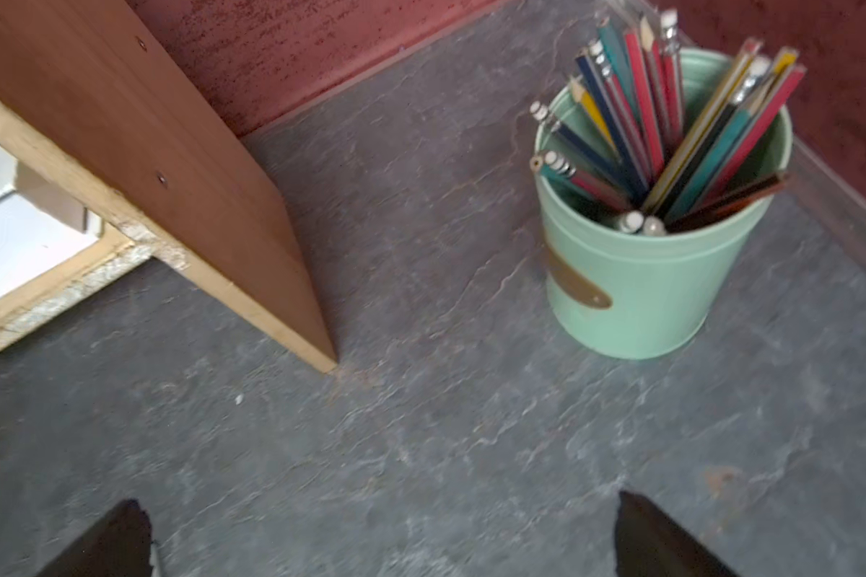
Relative to the jaws, the side-to-side position of the green pencil cup seen at (654, 268) is 12.6cm to the right.
Along where the gripper points, the separation between its tips and the green pencil cup seen at (654, 268) is 13.2cm.
